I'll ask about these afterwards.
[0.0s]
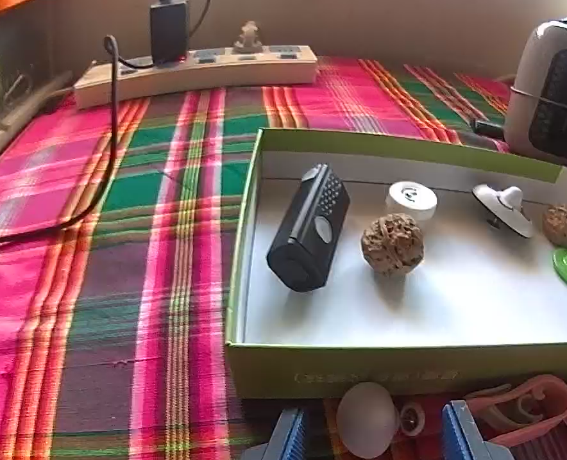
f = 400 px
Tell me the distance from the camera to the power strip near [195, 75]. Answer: 0.372 m
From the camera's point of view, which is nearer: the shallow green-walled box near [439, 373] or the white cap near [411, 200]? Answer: The shallow green-walled box
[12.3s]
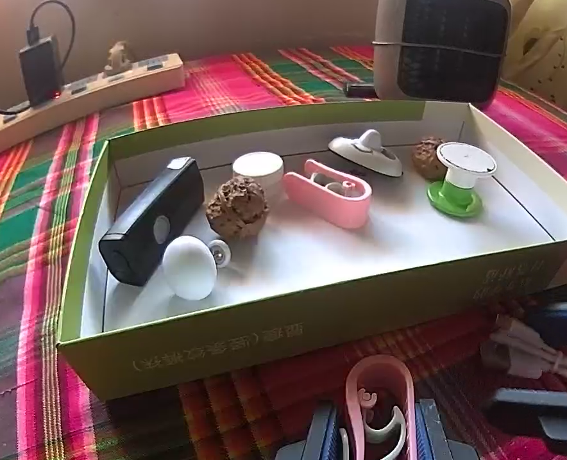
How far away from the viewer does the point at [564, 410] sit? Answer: 0.083 m
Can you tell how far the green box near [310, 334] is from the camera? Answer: 0.129 m
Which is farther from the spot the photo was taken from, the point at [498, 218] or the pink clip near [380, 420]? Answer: The point at [498, 218]
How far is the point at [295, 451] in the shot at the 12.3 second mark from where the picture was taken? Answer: 0.086 m
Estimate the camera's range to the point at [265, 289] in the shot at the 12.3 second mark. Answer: 0.165 m
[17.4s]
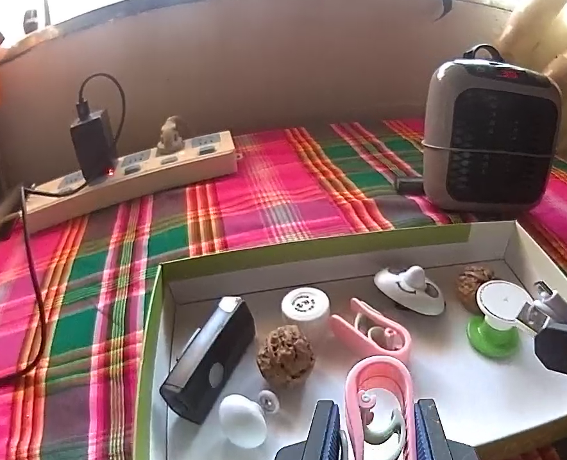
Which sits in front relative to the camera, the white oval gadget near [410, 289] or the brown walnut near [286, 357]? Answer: The brown walnut
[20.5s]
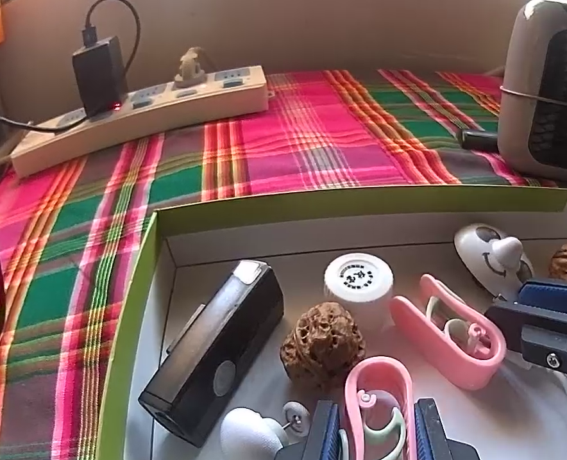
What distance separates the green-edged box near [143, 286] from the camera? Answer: 0.146 m
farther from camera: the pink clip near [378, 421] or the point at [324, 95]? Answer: The point at [324, 95]
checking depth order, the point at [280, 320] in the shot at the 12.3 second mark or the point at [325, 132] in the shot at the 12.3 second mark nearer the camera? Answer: The point at [280, 320] in the shot at the 12.3 second mark
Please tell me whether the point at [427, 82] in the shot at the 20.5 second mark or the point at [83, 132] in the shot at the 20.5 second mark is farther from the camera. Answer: The point at [427, 82] in the shot at the 20.5 second mark
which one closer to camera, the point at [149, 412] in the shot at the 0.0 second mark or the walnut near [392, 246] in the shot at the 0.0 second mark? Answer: The point at [149, 412] in the shot at the 0.0 second mark
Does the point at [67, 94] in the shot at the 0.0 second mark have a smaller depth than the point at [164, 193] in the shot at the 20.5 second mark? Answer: No
